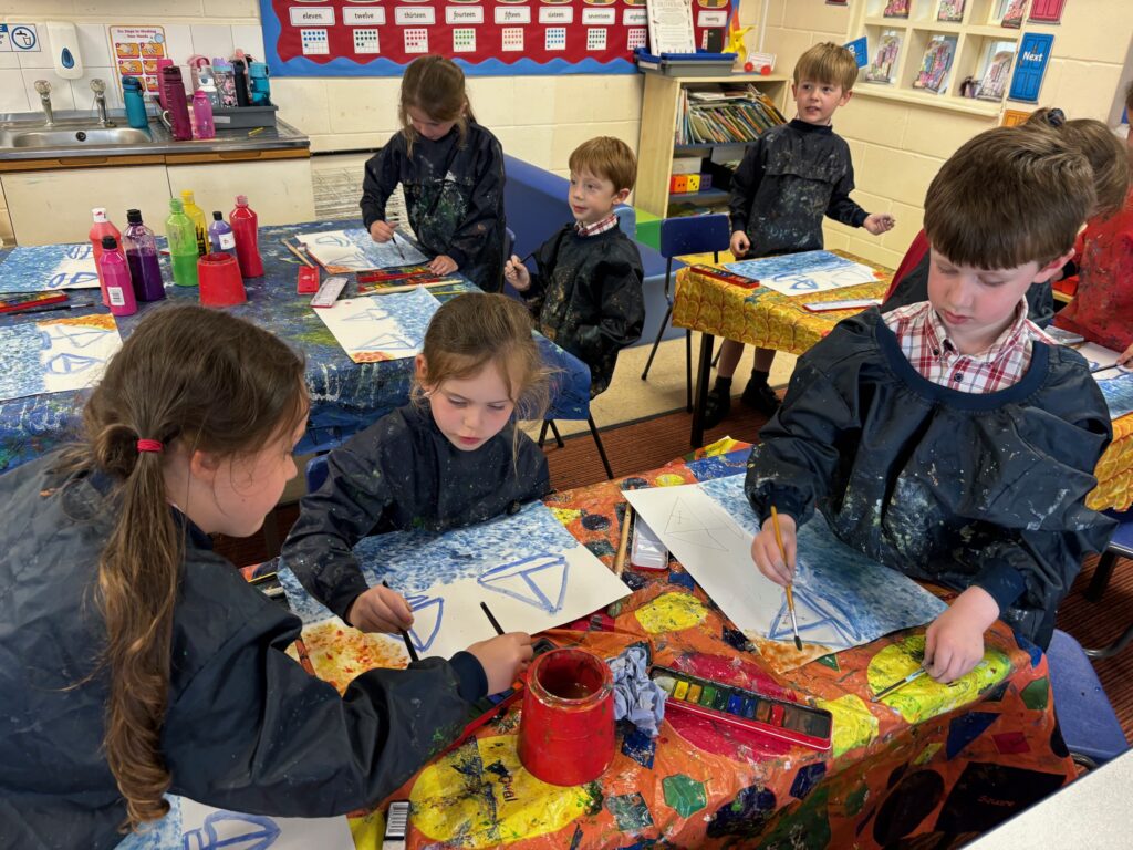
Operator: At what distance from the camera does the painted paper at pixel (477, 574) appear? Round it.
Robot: around 130 centimetres
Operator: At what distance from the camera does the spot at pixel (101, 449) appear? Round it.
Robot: around 94 centimetres
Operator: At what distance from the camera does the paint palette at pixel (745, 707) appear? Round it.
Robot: around 112 centimetres
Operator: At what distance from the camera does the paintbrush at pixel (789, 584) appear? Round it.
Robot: around 125 centimetres
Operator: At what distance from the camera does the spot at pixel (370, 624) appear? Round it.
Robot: around 118 centimetres
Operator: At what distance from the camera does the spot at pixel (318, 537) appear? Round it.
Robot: around 128 centimetres
